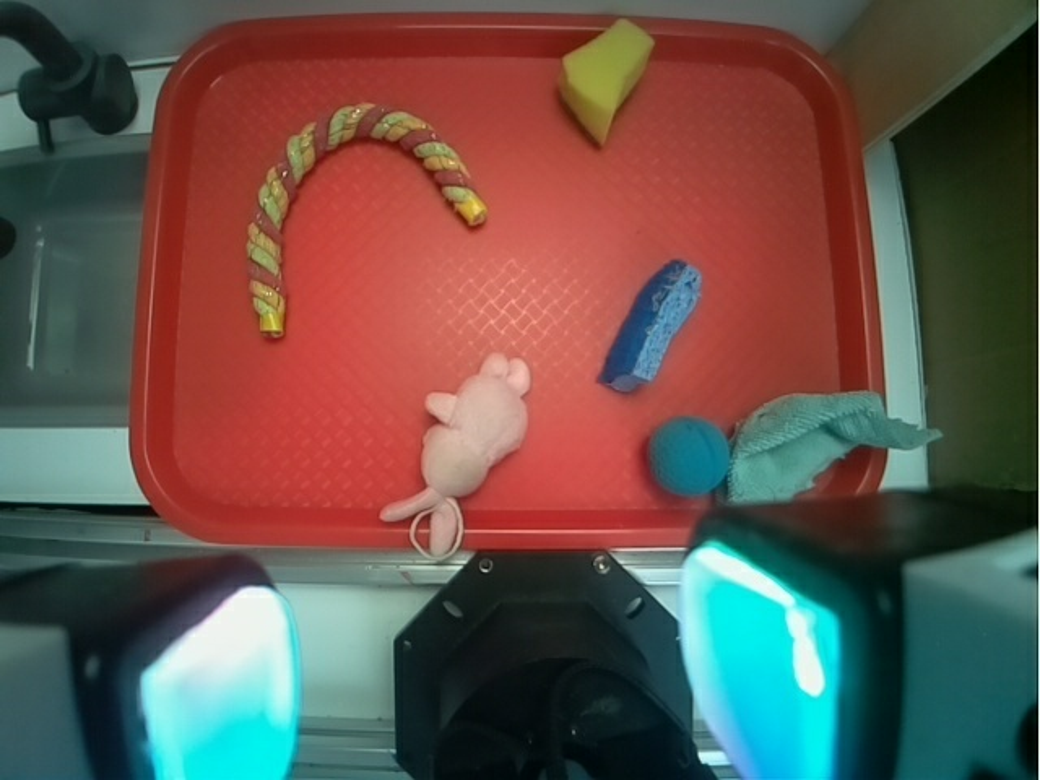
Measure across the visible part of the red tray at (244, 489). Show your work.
Real size ~ 40.9 cm
Edge pixels: (140, 281), (873, 281)
Apparent size = 873 - 140 = 733 px
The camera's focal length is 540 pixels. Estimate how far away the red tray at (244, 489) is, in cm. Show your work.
Distance from the camera = focal length * real size / apparent size = 540 * 40.9 / 733 = 30.1 cm
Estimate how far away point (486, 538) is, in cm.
27.1
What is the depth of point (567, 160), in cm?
30.7
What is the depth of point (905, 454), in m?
0.299
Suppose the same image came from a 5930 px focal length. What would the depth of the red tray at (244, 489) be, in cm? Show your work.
Distance from the camera = focal length * real size / apparent size = 5930 * 40.9 / 733 = 330.9 cm
